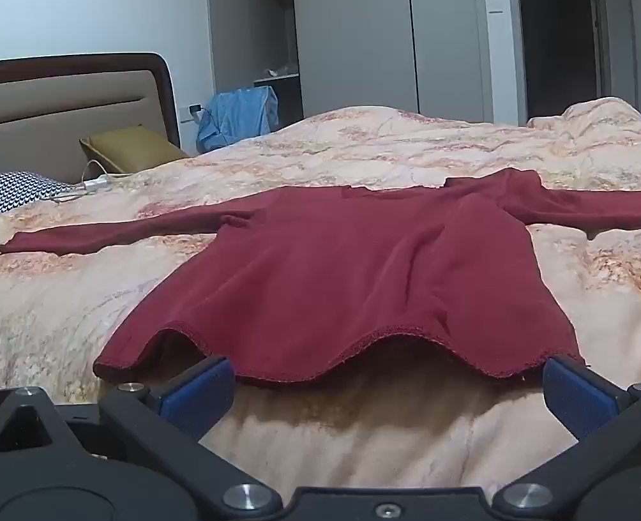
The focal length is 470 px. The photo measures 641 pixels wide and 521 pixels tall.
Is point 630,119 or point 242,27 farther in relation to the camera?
point 242,27

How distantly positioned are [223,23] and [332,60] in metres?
0.850

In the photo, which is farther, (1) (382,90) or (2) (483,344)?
(1) (382,90)

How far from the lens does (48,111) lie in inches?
66.32

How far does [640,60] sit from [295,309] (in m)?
3.075

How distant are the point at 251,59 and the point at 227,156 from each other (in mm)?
2311

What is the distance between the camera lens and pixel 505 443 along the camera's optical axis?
0.225 meters

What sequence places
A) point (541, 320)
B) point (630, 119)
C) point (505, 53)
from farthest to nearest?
point (505, 53), point (630, 119), point (541, 320)

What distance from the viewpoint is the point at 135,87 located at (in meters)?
2.156

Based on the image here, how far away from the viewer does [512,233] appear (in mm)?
419

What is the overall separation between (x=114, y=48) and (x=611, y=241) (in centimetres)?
256.3

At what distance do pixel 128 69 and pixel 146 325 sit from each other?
2175 millimetres

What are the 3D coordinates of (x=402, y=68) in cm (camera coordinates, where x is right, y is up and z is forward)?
(51.7, 126.6, 294.3)

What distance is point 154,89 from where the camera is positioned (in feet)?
7.471

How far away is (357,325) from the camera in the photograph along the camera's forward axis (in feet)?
1.013

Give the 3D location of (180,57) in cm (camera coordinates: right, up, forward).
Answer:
(-91.9, 125.5, 273.9)

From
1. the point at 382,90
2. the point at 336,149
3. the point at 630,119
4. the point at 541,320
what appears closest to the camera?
the point at 541,320

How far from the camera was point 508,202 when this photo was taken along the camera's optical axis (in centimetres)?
54.6

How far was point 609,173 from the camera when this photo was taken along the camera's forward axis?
66.8 cm

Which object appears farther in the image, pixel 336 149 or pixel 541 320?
pixel 336 149

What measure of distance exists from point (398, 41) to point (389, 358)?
303.6 centimetres

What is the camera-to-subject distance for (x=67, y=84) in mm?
1777

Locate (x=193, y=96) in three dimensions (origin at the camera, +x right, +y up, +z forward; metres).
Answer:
(-0.847, 1.048, 2.905)
